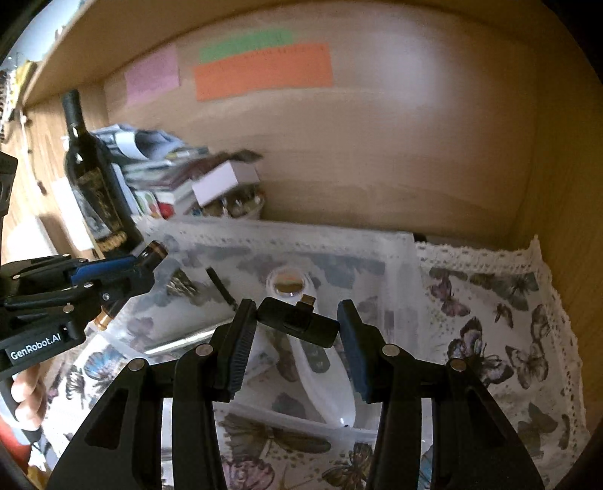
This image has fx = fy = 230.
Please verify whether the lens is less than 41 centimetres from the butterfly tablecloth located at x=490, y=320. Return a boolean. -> true
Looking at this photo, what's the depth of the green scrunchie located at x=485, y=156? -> not in frame
